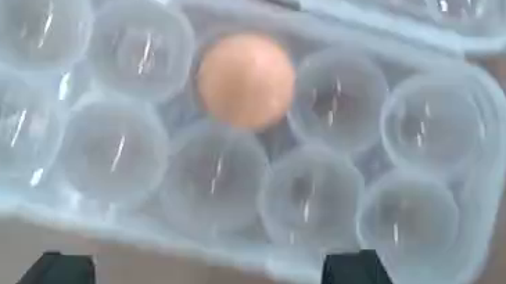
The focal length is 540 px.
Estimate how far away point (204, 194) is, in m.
0.250
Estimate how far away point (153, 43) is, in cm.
24.8
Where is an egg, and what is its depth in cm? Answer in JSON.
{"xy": [247, 71], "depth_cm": 22.5}
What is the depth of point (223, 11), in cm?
24.1
